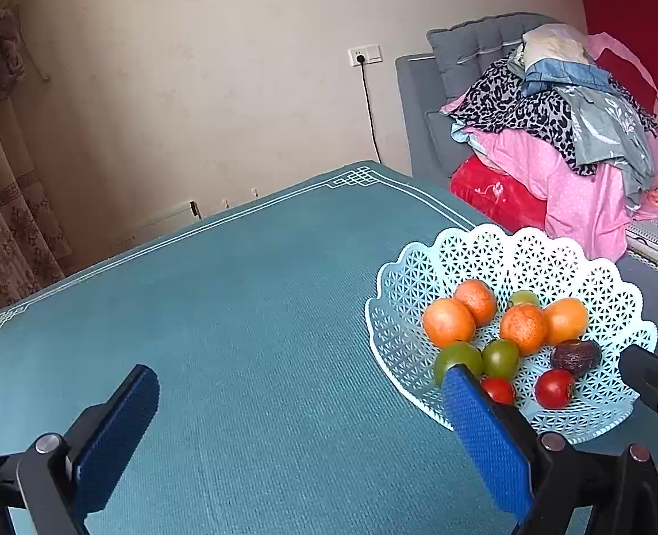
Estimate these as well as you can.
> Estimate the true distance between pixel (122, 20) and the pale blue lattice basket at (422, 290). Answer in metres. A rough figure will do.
1.49
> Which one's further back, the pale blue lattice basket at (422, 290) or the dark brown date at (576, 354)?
pale blue lattice basket
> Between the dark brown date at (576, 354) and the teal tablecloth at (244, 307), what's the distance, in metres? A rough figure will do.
0.30
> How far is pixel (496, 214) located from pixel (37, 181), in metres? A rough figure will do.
1.89
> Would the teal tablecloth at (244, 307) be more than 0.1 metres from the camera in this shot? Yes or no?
Yes
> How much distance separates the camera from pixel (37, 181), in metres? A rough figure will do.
1.01
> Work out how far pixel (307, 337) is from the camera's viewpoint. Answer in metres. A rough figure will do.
0.31
